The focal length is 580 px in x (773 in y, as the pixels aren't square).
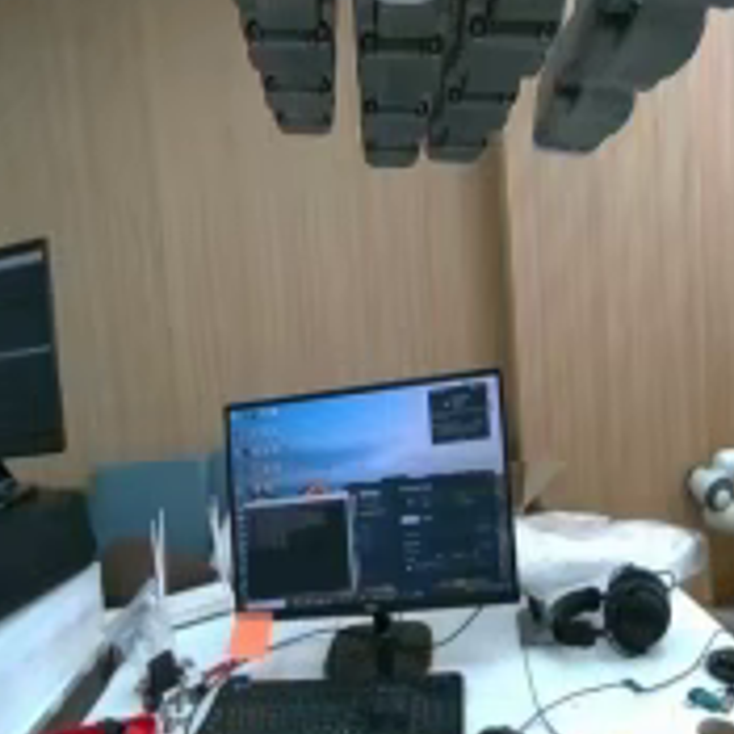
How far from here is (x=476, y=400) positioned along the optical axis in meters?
1.057

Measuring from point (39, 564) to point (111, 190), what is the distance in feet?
6.410

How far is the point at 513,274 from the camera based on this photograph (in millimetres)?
2554

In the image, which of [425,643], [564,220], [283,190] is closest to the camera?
[425,643]

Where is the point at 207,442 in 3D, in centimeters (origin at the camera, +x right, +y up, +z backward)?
(-78.6, -28.2, -283.4)

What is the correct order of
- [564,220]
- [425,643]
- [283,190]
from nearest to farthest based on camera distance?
[425,643], [564,220], [283,190]

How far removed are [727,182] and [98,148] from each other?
2904 mm

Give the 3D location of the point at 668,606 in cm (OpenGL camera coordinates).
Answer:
(52.9, -31.6, -98.7)

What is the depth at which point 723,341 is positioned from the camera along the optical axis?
2588 mm

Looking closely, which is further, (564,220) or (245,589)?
(564,220)

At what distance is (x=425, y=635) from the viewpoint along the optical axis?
1.110m

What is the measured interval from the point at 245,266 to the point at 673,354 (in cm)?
200.3

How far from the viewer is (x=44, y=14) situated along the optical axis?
107.85 inches

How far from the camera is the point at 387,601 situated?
105.9cm

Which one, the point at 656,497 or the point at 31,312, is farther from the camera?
the point at 656,497

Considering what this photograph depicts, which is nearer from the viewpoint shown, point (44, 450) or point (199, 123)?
point (44, 450)

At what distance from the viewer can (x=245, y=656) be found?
3.458ft

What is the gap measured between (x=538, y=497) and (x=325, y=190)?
1.466m

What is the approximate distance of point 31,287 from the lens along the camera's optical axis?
1144 millimetres

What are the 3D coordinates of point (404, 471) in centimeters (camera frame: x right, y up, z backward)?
(7.0, -14.8, -107.2)

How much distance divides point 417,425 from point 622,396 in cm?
181.8

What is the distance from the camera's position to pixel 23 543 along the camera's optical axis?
112.7 centimetres

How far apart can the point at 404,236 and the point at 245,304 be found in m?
0.811
